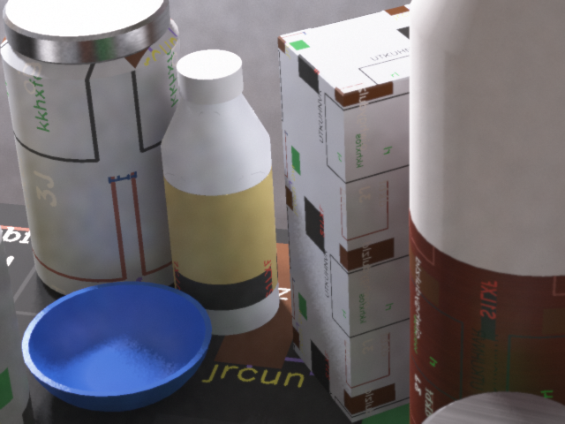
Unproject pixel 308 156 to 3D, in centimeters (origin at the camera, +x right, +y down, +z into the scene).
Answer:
(1.1, -2.4, 64.7)

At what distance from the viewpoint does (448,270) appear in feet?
1.718

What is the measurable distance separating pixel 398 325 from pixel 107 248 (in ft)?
0.534

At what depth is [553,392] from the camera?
1.752 ft

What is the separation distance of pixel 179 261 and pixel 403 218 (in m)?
0.141

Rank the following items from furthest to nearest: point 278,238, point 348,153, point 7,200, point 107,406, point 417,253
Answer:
point 7,200
point 278,238
point 107,406
point 348,153
point 417,253

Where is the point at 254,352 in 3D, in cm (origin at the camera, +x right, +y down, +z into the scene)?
(-1.4, 6.8, 73.4)

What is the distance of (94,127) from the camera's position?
0.712 meters

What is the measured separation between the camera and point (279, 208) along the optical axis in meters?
1.055

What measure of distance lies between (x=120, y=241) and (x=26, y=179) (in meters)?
0.057

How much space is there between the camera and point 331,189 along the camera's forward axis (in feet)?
2.076

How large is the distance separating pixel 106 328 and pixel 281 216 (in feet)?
1.095

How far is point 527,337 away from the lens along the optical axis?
1.712ft

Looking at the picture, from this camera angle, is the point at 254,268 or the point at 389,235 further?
the point at 254,268

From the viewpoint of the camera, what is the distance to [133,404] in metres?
0.677

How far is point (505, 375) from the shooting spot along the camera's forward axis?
533 millimetres

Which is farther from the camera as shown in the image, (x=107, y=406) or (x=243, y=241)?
(x=243, y=241)
